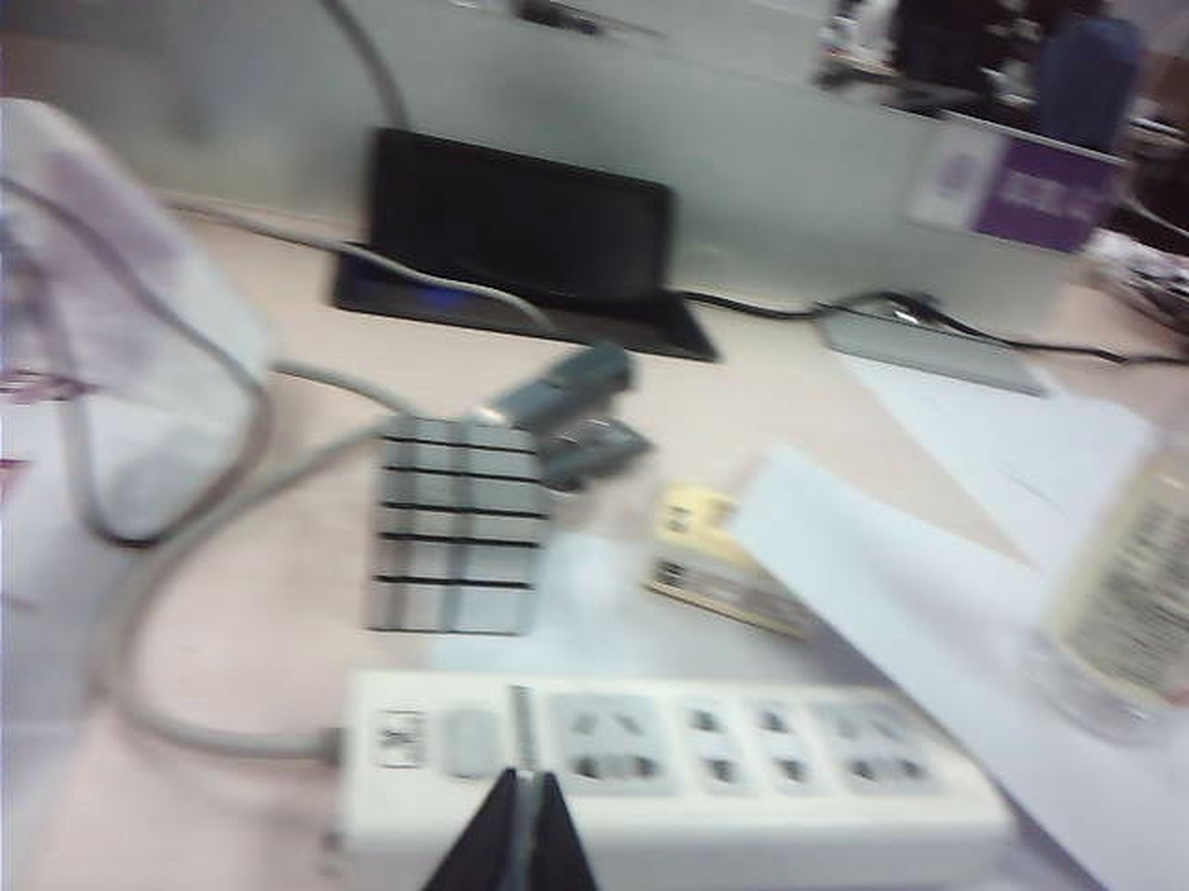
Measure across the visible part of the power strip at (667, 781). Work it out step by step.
Real size ≈ 19.4 cm
Opposite edges: (344, 781), (987, 781)
Size in pixels = 987 − 344 = 643 px
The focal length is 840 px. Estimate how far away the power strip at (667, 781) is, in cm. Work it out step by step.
Distance = focal length × real size ÷ size in pixels = 840 × 19.4 ÷ 643 = 25.3 cm
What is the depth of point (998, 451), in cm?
57.0
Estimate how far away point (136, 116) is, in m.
0.57
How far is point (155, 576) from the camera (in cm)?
30.2
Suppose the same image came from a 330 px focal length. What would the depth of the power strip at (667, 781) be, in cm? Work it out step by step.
Distance = focal length × real size ÷ size in pixels = 330 × 19.4 ÷ 643 = 10.0 cm
